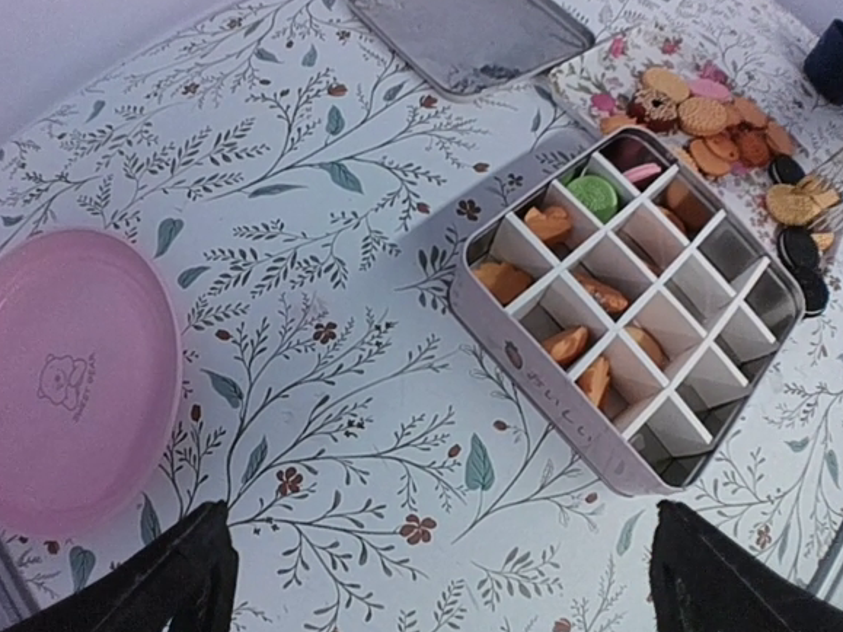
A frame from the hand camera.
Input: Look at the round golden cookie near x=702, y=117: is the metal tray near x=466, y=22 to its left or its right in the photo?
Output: Left
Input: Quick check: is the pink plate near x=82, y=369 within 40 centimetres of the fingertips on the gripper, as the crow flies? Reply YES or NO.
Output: YES
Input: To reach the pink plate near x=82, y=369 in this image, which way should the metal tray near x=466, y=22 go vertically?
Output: Down
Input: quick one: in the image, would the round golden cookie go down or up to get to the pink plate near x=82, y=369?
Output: Down
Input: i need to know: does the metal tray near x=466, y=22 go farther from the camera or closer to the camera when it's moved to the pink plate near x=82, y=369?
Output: Closer
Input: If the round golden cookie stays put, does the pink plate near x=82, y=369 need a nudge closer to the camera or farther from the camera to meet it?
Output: Farther
